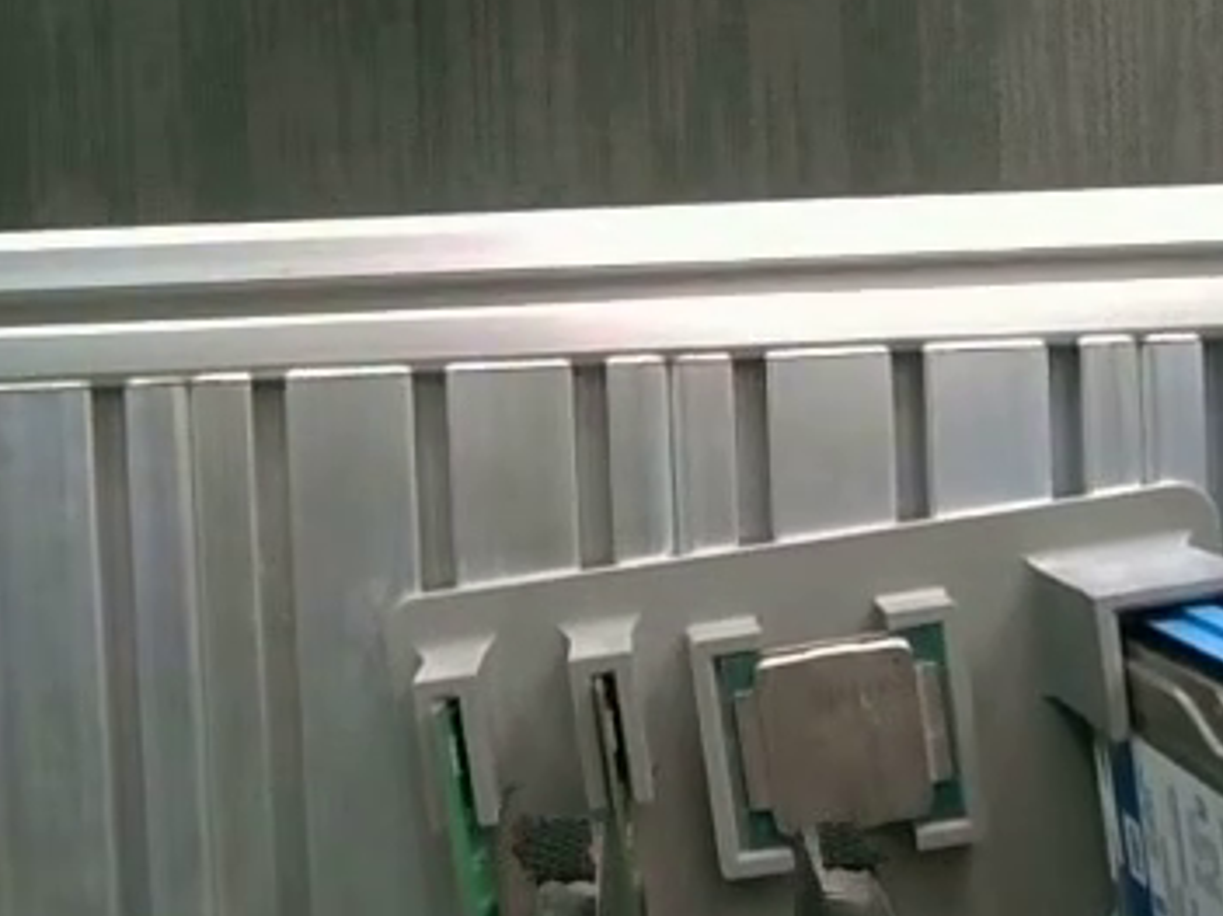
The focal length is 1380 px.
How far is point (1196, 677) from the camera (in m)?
0.273
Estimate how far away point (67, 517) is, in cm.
33.9
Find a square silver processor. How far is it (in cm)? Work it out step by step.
Pixel: (841, 736)
Opposite edges: (744, 750), (937, 720)
Size in the image = √((937 − 744)² + (750 − 720)²) = 195 px
Actual size ≈ 4.6 cm
Distance from the camera = focal length × actual size ÷ size in the image = 1380 × 4.6 ÷ 195 = 32.6 cm
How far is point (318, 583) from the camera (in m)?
0.340
